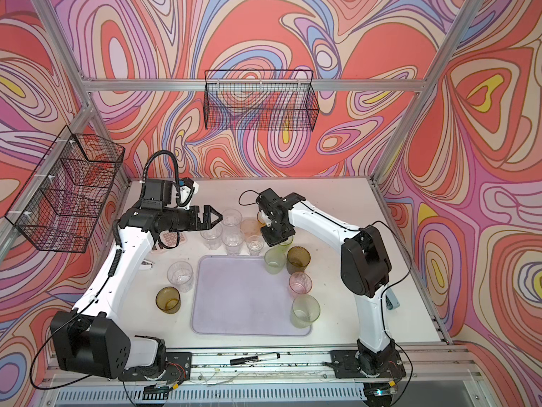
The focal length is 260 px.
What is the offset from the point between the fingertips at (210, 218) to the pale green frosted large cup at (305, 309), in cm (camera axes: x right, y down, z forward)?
29.9, 29.3, 5.2
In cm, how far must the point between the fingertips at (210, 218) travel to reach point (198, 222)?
10.1
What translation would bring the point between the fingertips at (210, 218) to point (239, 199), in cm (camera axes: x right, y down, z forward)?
8.9, -5.9, 3.4
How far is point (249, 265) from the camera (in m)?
0.95
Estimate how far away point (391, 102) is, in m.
0.98
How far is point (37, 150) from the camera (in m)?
0.73
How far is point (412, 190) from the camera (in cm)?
101.3
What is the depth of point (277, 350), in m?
0.78
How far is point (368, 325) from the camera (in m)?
0.62
